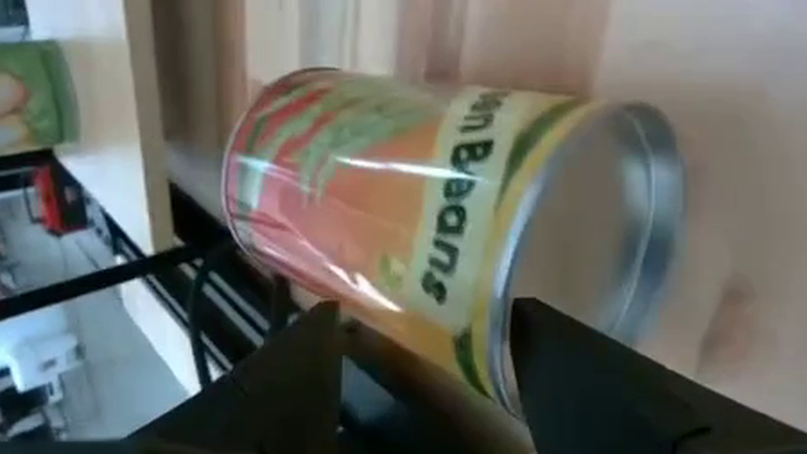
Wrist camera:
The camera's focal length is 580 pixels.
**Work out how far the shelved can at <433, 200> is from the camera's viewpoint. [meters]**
0.109 meters

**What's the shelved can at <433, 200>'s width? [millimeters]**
57 millimeters

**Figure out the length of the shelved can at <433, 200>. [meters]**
0.111 meters

